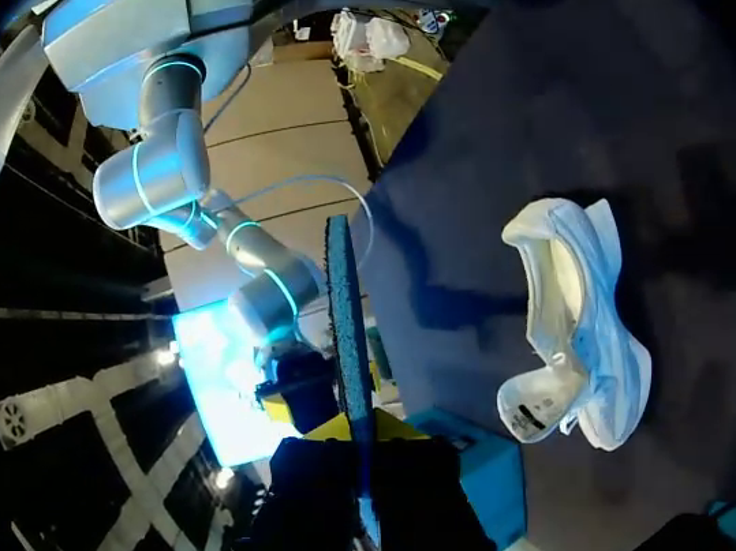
the spot at pixel (553,197) range from camera: 0.3 m.
the spot at pixel (280,147) vs the spot at pixel (176,427) closest: The spot at pixel (280,147).
the spot at pixel (440,270) observed depth: 0.6 m.
the spot at pixel (180,495) depth value: 3.8 m.
distance camera to the spot at pixel (331,90): 2.4 m.
